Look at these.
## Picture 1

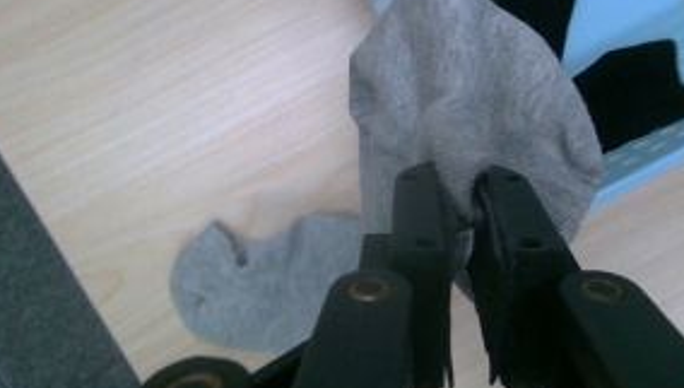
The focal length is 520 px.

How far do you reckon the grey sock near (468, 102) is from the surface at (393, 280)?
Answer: Straight line: 6.0 centimeters.
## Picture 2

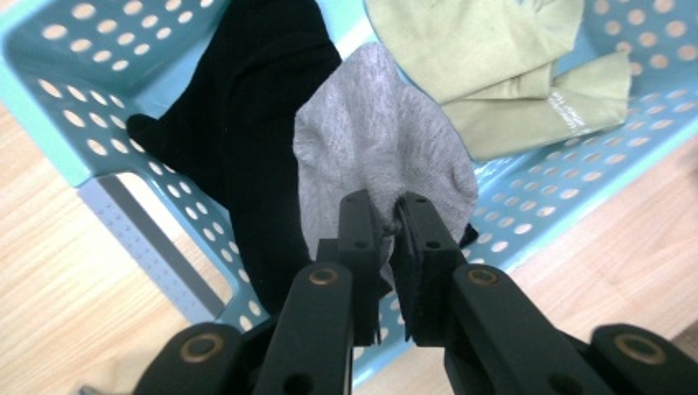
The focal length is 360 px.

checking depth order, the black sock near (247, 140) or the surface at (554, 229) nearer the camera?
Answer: Closer: the surface at (554, 229)
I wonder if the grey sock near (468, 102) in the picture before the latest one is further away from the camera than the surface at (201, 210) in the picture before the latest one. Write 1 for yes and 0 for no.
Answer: 0
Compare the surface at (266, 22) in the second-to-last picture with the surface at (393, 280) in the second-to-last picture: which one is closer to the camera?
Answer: It's the surface at (393, 280) in the second-to-last picture.
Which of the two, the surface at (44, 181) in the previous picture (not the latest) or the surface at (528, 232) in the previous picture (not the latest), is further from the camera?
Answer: I think the surface at (44, 181) in the previous picture (not the latest).
